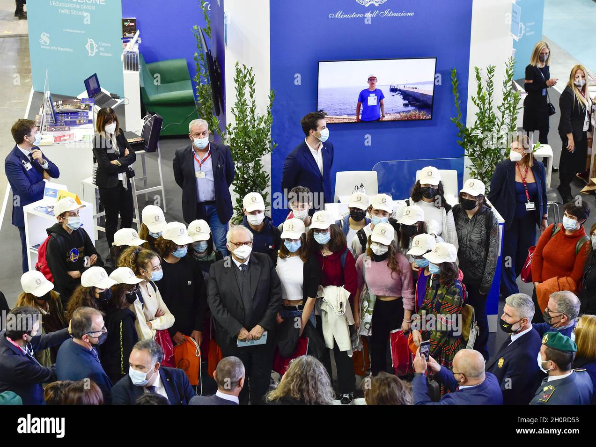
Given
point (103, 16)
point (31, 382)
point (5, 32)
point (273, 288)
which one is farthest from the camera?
point (5, 32)

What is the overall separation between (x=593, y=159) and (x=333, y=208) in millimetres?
4223

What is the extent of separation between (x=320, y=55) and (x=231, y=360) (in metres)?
4.32

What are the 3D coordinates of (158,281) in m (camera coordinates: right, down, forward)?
(-1.00, 0.41, 5.54)

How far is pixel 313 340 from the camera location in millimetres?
5699

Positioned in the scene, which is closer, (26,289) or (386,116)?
(26,289)

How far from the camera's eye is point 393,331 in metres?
5.78

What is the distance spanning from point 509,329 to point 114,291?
258 centimetres

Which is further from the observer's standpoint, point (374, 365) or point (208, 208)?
point (208, 208)

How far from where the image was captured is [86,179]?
8.34 m

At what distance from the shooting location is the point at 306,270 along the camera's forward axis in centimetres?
558

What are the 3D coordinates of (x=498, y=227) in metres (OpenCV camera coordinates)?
(1.59, 0.03, 6.09)

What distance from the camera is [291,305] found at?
5691 millimetres

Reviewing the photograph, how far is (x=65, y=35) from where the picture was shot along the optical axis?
12.0 metres

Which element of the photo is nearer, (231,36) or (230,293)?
(230,293)

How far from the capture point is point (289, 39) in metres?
7.74

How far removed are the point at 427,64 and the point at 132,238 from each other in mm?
3821

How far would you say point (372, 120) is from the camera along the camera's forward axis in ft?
26.7

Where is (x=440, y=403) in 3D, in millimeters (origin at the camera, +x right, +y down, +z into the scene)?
(809, 1019, 4359)

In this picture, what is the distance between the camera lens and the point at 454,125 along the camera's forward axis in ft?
27.1

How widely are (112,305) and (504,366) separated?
257 centimetres

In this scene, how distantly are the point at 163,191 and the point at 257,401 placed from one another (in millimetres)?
4101

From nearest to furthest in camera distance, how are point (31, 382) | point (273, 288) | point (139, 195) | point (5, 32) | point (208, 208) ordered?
point (31, 382), point (273, 288), point (208, 208), point (139, 195), point (5, 32)
